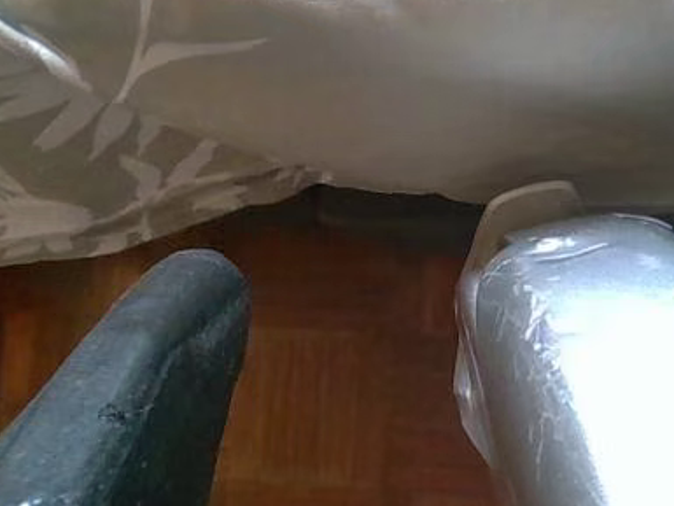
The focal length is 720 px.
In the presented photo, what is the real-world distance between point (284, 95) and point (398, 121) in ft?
0.118

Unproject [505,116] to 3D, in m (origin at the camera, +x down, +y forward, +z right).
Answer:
(-0.041, 0.210, 0.051)

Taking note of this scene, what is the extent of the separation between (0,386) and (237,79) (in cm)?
56.7

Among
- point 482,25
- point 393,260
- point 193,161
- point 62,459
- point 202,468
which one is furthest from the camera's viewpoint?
point 393,260

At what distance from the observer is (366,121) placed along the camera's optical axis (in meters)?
0.226

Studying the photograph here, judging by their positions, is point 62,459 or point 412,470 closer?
point 62,459

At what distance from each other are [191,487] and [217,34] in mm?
145

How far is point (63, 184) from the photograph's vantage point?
30.1 cm

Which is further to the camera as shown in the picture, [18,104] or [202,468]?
[18,104]

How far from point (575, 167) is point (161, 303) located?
19.6 centimetres

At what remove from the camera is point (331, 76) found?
8.10 inches

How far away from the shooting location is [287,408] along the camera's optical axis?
621 millimetres

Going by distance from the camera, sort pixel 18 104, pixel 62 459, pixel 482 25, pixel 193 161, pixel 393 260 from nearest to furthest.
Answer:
1. pixel 62 459
2. pixel 482 25
3. pixel 18 104
4. pixel 193 161
5. pixel 393 260

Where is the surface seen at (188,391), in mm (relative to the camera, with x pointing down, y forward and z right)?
(15, 77, -15)

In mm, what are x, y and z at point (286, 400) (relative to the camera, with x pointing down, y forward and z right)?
(126, 622, -42)

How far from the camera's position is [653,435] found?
0.114 meters

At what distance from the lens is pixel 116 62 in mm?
210

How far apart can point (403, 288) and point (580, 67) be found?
425 millimetres

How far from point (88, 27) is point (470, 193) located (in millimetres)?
147

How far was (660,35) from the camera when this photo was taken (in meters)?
0.169

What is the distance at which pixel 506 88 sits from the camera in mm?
197

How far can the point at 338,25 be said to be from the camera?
185 mm

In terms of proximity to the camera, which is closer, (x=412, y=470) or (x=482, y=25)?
(x=482, y=25)
